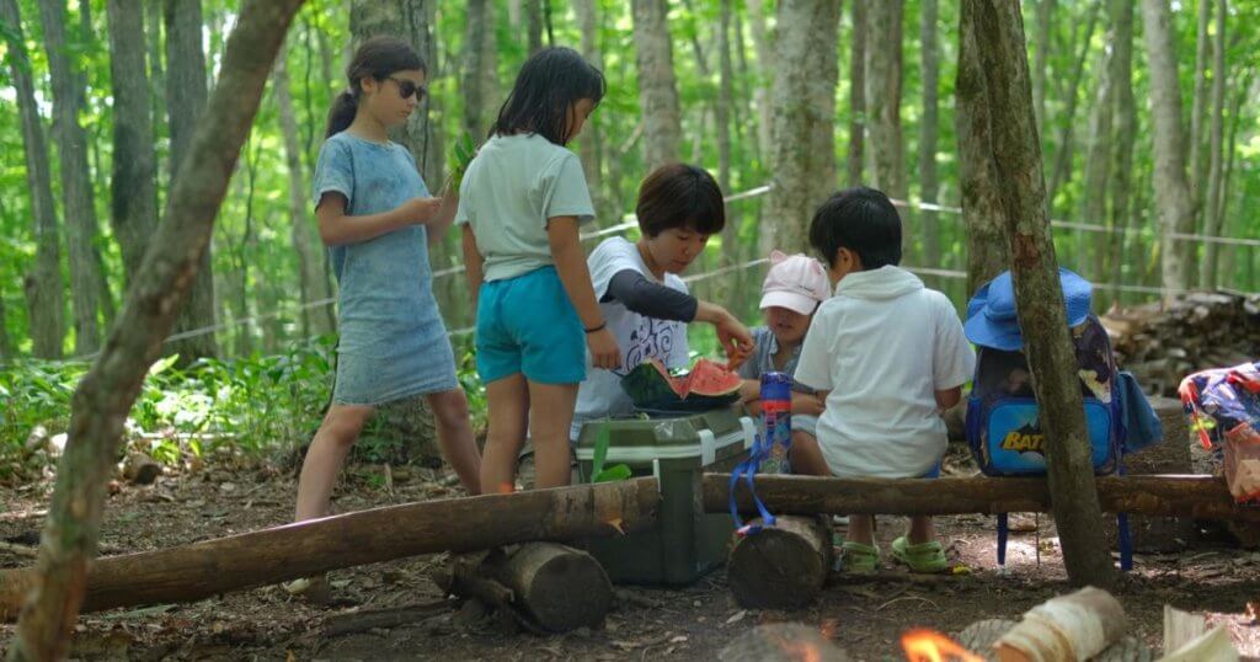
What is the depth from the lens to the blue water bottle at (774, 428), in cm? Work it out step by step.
Edges: (776, 371), (774, 473)
Physical span across the view ~ 35.0 cm
Span in pixels = sqrt((776 - 774)**2 + (473 - 371)**2) = 102 px
Focal length ~ 1230 px
Distance = focal length * physical span / span in pixels = 1230 * 35.0 / 102 = 422.1 cm
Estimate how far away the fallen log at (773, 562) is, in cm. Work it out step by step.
Edges: (727, 562), (832, 562)
Physical span across the view ~ 32.7 cm
Span in pixels = 832 - 727 = 105 px
Distance = focal length * physical span / span in pixels = 1230 * 32.7 / 105 = 383.1 cm
